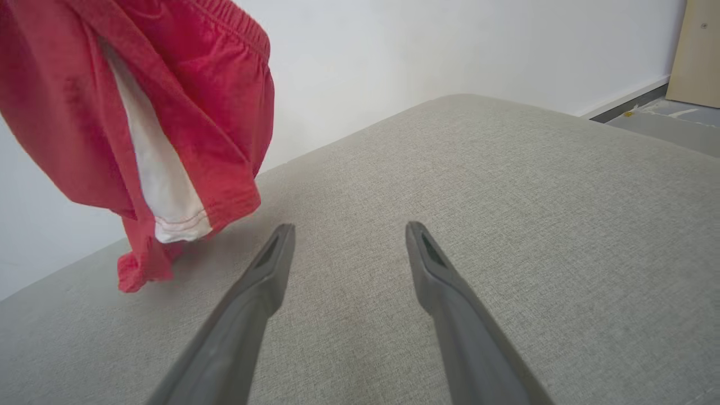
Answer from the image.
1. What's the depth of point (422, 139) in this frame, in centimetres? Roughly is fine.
37 centimetres.
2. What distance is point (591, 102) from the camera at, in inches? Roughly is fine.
30 inches.
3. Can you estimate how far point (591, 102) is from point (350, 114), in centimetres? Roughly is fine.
69 centimetres.
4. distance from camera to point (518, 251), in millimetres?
200 millimetres.
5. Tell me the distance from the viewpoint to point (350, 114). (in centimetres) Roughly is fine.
65 centimetres.
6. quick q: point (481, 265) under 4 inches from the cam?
No.
